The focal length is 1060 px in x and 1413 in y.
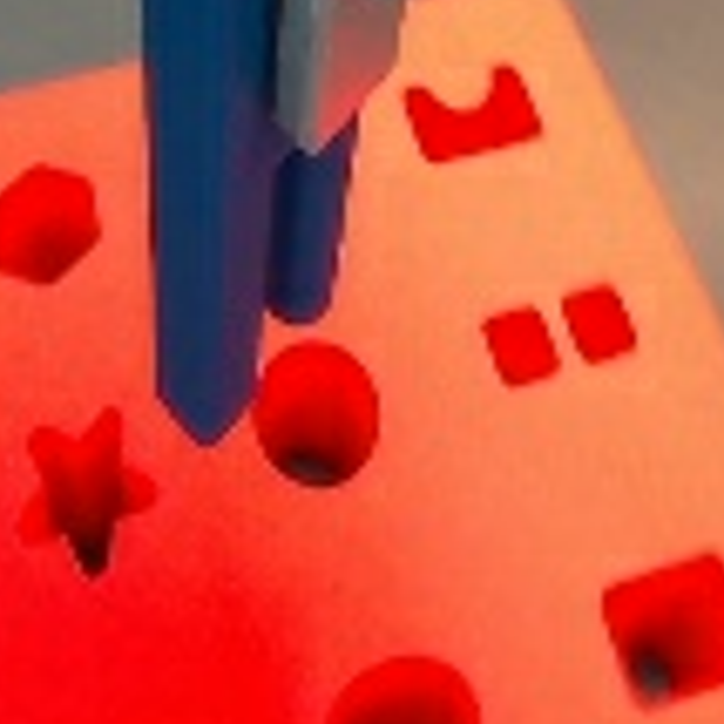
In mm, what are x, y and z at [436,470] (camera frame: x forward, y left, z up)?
(297, -19, -22)

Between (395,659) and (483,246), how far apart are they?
0.102 metres

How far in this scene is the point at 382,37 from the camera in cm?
14.0

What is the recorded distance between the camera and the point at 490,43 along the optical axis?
0.365 metres

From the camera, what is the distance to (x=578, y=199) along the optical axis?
341 millimetres

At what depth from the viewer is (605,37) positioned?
1.462 feet

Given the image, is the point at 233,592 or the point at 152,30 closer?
the point at 152,30

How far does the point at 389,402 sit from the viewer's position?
0.304m

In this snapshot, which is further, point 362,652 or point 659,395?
point 659,395

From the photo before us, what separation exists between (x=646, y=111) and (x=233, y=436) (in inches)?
8.61

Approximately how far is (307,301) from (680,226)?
0.247 meters

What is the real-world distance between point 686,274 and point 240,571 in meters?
0.152

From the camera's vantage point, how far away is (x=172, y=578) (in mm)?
275

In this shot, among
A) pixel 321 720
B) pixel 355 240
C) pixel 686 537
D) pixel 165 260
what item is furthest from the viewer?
pixel 355 240

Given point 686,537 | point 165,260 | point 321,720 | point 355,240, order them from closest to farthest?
point 165,260, point 321,720, point 686,537, point 355,240

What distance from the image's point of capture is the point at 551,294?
0.325m

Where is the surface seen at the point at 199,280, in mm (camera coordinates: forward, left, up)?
(159, 25, 9)

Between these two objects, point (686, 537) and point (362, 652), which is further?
point (686, 537)

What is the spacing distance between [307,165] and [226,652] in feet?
0.412

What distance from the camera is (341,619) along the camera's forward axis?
0.277 metres

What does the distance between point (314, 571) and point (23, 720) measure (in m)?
0.078

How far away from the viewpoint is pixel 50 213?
0.334 metres

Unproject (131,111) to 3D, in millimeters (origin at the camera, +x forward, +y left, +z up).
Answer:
(337, 75, 61)
